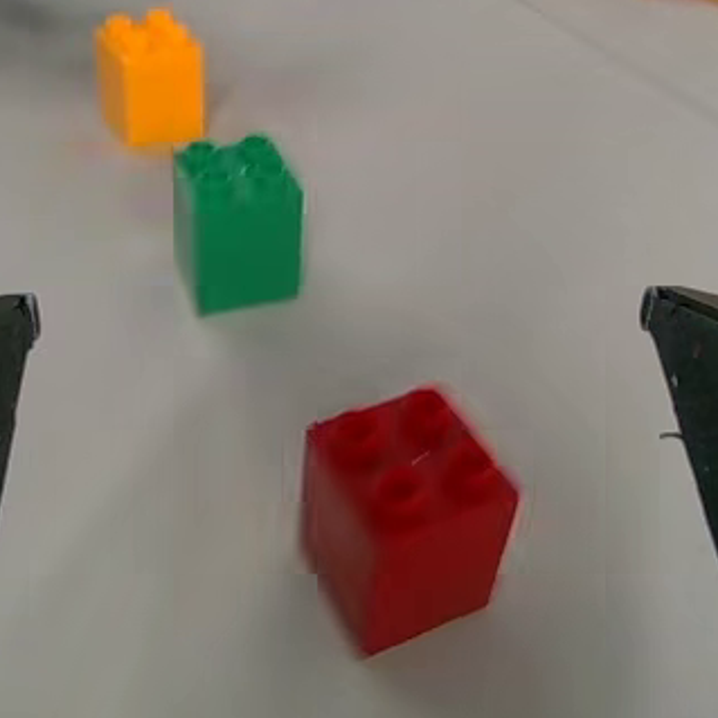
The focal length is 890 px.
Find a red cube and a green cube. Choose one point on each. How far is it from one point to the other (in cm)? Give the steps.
Red cube: pixel (410, 507), depth: about 16.1 cm
Green cube: pixel (235, 194), depth: about 24.4 cm
Gap across the image: about 7.2 cm
Depth gap = 24.4 - 16.1 = 8.3 cm
Total distance = sqrt(gap across the image^2 + depth gap^2) = sqrt(7.2^2 + 8.3^2) = 11.0 cm
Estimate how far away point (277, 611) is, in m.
0.186
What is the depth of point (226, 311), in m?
0.264
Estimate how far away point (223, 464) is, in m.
0.218
